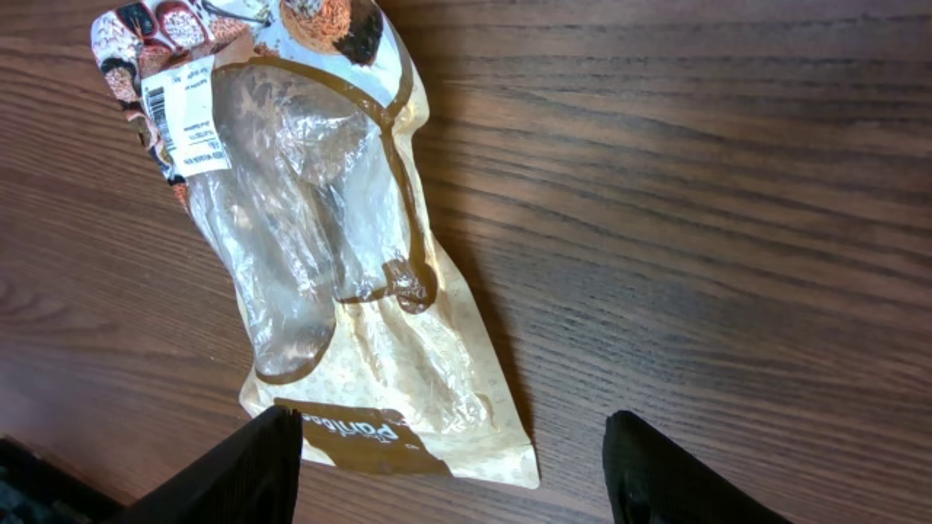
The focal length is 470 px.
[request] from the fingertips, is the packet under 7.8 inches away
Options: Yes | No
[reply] Yes
